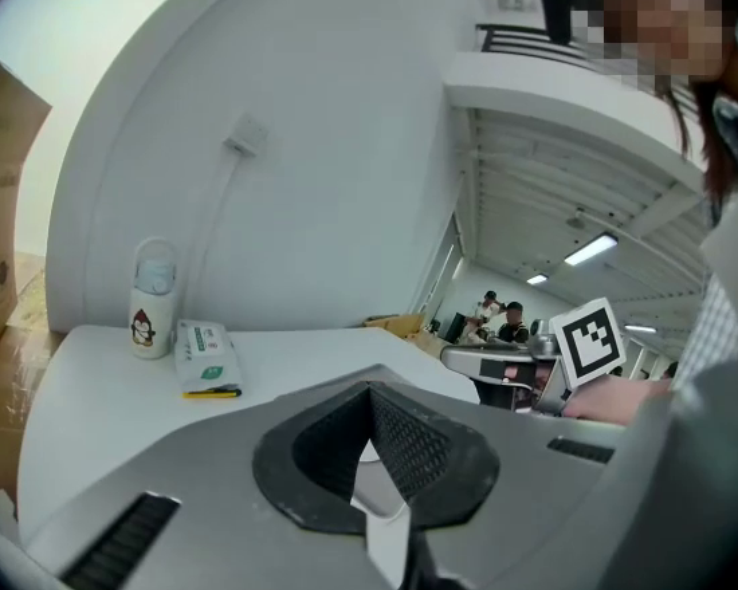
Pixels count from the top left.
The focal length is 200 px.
**Report the depth value at the surface at 499,121.**
approximately 1228 millimetres

**Report the depth value at the surface at 494,184.**
approximately 2096 millimetres

**Report the depth value at the surface at 528,231.**
approximately 2649 millimetres

